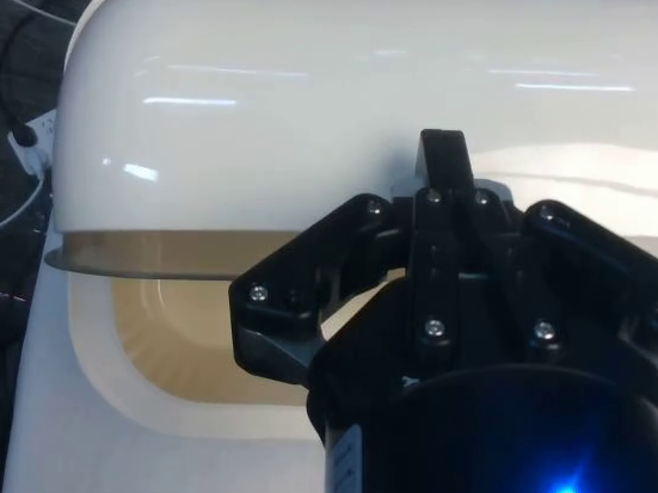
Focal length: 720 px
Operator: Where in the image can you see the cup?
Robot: I don't see any cup in this image.
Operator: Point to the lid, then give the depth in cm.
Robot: (368, 85), 30 centimeters
